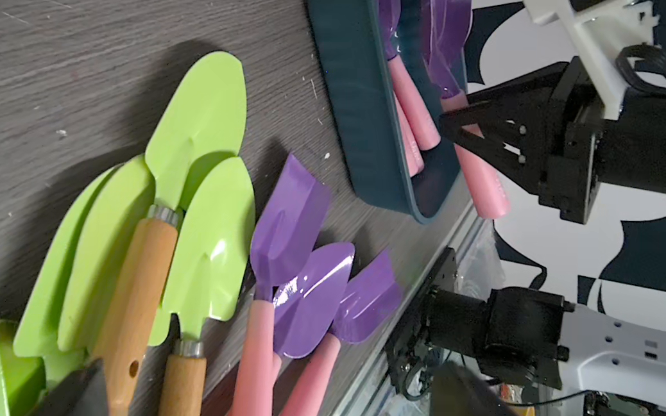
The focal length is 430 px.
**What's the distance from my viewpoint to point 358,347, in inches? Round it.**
18 inches.

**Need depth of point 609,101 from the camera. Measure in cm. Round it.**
27 centimetres.

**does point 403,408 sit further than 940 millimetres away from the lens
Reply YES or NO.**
NO.

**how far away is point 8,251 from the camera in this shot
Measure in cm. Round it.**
17 centimetres.

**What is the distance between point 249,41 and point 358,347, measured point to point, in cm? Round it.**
30 centimetres.

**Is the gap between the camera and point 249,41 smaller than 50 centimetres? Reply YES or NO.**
YES.

